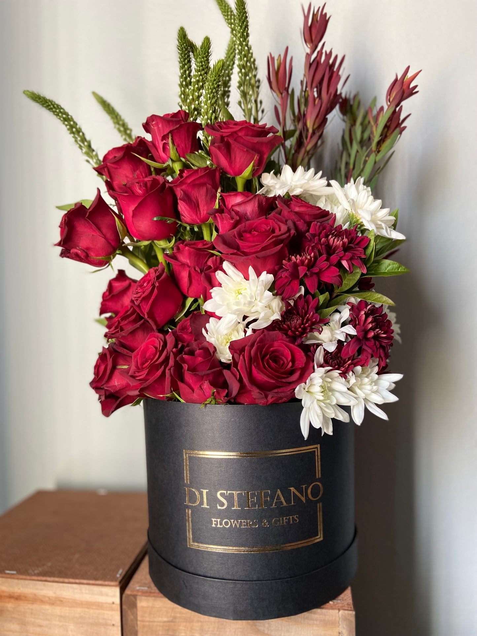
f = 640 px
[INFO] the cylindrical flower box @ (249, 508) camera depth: 55.4 centimetres
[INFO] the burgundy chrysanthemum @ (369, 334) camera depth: 52.9 centimetres
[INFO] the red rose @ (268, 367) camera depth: 51.5 centimetres
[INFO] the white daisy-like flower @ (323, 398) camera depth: 52.6 centimetres
